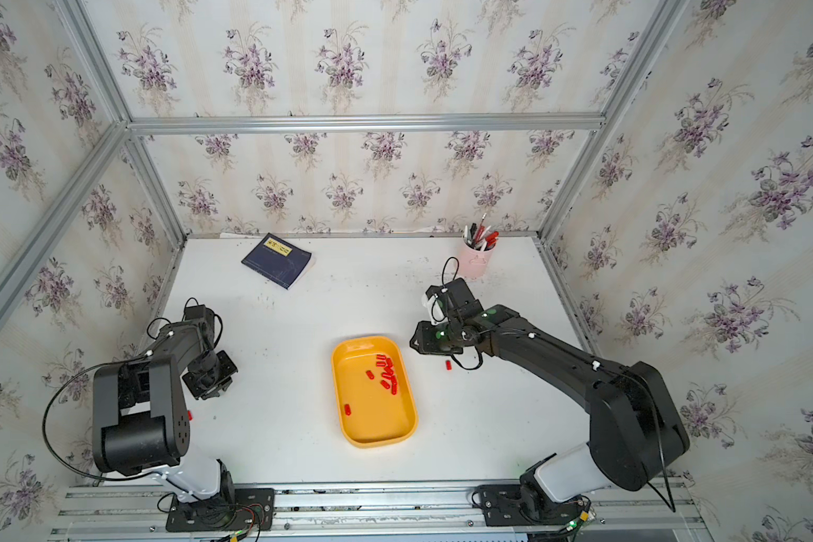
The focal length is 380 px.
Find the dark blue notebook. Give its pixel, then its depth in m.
(285, 263), 1.143 m
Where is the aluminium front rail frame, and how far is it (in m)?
(97, 524), 0.736 m
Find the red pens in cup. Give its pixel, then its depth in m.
(479, 236), 1.086 m
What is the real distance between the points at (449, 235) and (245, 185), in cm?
66.5
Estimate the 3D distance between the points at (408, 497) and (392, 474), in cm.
5.0
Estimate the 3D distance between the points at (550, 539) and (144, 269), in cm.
114.0
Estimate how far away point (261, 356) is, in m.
0.966
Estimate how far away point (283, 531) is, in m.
0.727
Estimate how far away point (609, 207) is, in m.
0.998
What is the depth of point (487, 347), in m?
0.630
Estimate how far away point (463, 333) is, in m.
0.660
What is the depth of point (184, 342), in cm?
60.4
